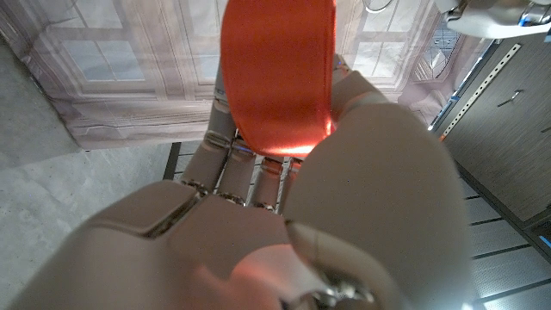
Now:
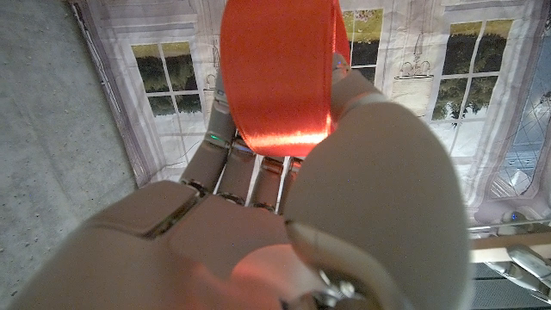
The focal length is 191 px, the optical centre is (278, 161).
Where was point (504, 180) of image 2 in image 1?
[426, 62]
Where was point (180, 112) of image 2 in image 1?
out of view
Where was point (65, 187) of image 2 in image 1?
out of view
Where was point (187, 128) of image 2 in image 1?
out of view
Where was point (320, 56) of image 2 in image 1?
moved
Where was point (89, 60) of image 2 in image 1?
out of view
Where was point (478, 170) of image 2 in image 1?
[409, 49]
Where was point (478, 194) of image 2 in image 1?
[404, 76]
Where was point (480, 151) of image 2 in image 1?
[415, 26]
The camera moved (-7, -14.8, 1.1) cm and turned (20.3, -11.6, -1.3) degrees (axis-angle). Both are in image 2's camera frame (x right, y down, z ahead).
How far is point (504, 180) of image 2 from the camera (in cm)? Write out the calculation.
Same point in image 1: (426, 62)
Lens distortion: small, but non-square pixels can throw off triangulation
Depth by eye ≈ 67.9 cm
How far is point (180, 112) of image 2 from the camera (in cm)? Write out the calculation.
Same point in image 1: out of view, so can't triangulate
Depth by eye ≈ 61.9 cm
